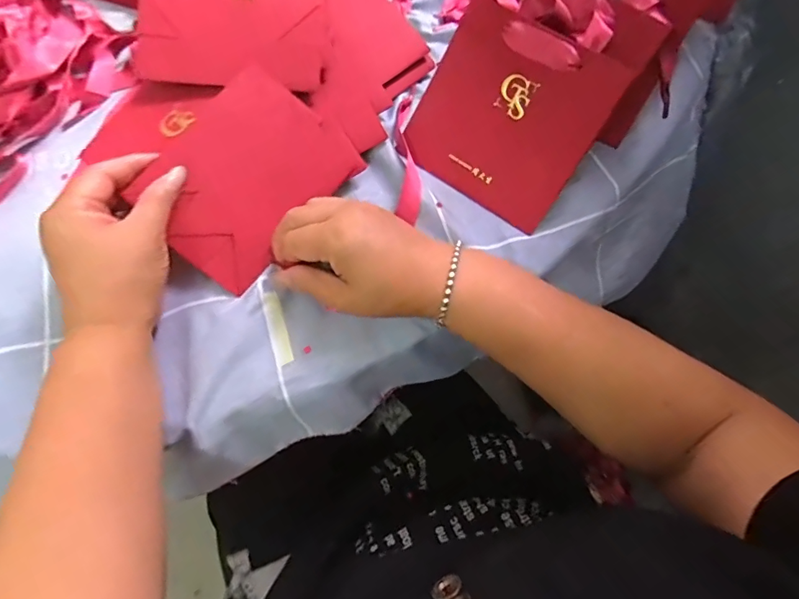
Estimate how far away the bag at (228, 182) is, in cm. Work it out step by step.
Edge pixels: (309, 107), (175, 252)
Real size ~ 15.0 cm
Apparent size = sqrt((309 - 175)**2 + (252 - 107)**2) = 197 px
Focal length ~ 470 px
Distance from the camera = focal length * real size / apparent size = 470 * 15.0 / 197 = 35.8 cm
